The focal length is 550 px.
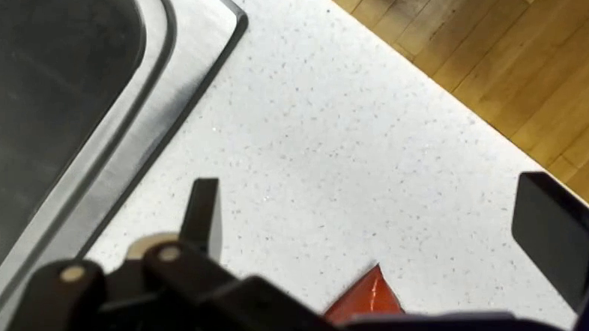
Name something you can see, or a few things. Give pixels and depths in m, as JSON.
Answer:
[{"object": "basin", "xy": [28, 43], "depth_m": 0.509}, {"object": "bag", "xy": [368, 300], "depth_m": 0.420}]

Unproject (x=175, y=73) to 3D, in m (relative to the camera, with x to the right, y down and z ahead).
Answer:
(-0.085, -0.066, 0.385)

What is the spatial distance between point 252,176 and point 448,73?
94.0 centimetres

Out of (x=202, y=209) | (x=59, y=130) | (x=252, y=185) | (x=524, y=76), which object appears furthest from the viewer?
(x=524, y=76)

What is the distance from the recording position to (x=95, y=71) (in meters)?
0.513

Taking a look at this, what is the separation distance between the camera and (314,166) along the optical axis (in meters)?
0.409

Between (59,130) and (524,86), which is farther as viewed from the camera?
(524,86)

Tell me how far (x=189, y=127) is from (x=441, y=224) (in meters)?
0.202

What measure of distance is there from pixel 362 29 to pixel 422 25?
0.893 meters

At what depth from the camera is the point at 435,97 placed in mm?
390

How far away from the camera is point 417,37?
1.218m

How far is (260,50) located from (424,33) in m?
0.915

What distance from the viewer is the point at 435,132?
1.307 feet

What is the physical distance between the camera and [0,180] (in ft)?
1.825

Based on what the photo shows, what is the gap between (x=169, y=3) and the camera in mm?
370

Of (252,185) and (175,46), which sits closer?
(175,46)

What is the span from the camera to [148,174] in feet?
1.359

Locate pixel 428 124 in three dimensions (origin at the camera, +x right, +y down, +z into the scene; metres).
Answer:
(0.095, -0.030, 0.397)
